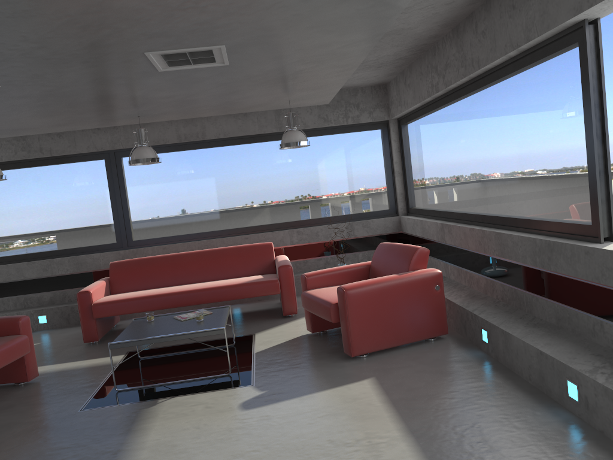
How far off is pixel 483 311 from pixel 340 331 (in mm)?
1599

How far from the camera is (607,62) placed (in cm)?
1679

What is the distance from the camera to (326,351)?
507 cm

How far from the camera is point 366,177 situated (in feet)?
27.3

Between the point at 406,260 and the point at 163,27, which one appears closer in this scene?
the point at 163,27

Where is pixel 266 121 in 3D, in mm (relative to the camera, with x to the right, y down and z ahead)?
(-598, -1633, 7977)

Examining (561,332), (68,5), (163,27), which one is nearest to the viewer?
(68,5)

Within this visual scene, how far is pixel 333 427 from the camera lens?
3468 mm

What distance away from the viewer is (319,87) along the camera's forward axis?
577cm

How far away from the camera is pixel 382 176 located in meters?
8.35

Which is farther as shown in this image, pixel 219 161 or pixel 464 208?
pixel 219 161

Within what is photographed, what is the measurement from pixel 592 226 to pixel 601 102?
84 centimetres

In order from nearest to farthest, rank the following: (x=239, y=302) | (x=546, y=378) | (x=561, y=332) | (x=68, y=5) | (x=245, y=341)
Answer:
(x=68, y=5) < (x=546, y=378) < (x=561, y=332) < (x=245, y=341) < (x=239, y=302)

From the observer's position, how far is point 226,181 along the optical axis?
320 inches

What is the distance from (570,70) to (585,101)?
1.12ft

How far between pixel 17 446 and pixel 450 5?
4.85 m

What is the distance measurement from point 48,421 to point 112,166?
454cm

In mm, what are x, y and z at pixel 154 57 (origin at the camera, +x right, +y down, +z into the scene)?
(-1111, -1259, 3870)

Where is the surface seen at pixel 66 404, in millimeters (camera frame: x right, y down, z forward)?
(-2025, 1470, 4473)

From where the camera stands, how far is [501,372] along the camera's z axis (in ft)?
13.3

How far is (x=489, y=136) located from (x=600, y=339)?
238 cm

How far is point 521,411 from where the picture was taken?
339cm

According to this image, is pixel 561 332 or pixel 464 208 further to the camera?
pixel 464 208
